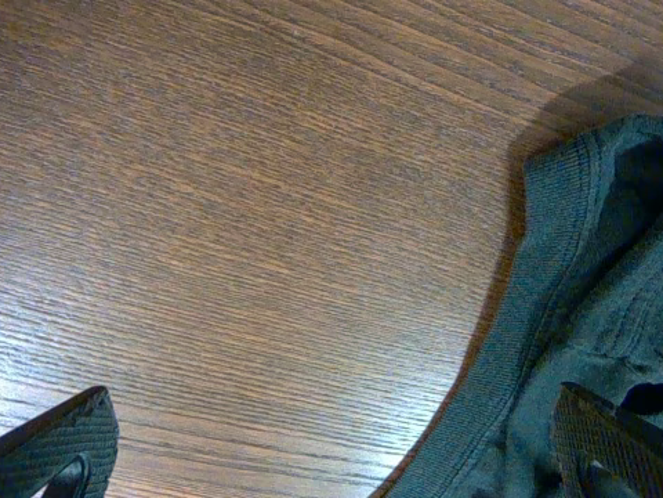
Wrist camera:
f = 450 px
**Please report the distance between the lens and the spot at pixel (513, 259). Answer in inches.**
The camera is 6.6 inches from the spot at pixel (513, 259).

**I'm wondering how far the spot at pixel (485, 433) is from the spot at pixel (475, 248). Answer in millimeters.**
About 79 millimeters, straight-line.

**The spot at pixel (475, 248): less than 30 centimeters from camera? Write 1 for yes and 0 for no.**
1

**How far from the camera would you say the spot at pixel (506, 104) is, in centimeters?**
It's about 15.4 centimeters away.

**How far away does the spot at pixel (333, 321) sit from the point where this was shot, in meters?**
Roughly 0.169 meters from the viewpoint.

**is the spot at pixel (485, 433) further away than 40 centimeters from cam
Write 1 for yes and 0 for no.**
0

